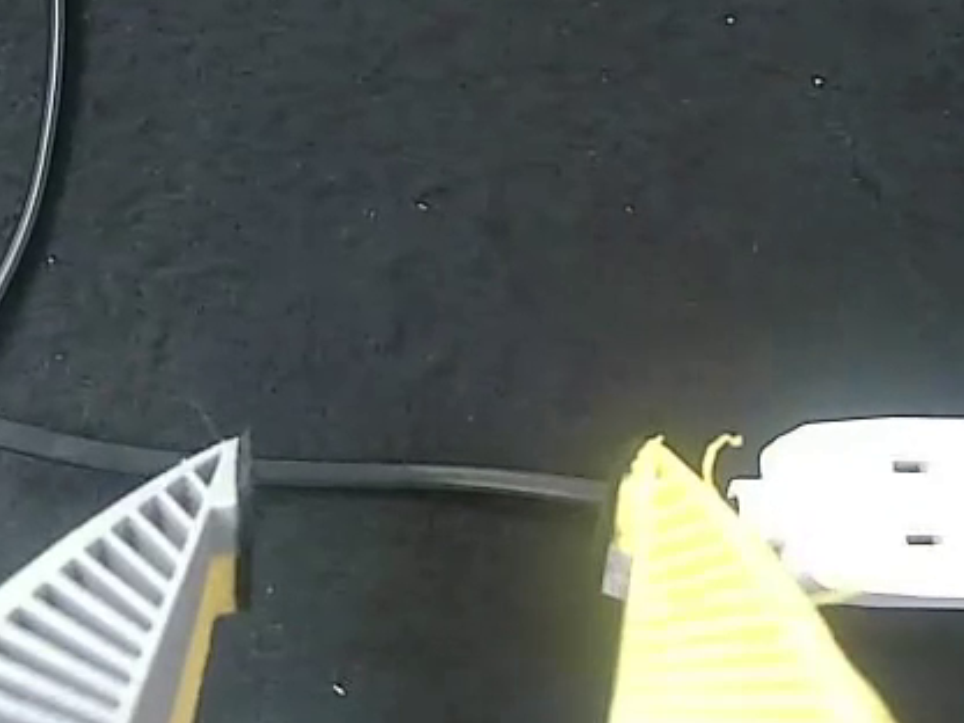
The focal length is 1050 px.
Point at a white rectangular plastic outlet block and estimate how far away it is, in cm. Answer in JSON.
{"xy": [888, 510], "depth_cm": 17.0}
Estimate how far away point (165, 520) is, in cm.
10.8
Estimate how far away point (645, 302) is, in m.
0.204
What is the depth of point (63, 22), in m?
0.224
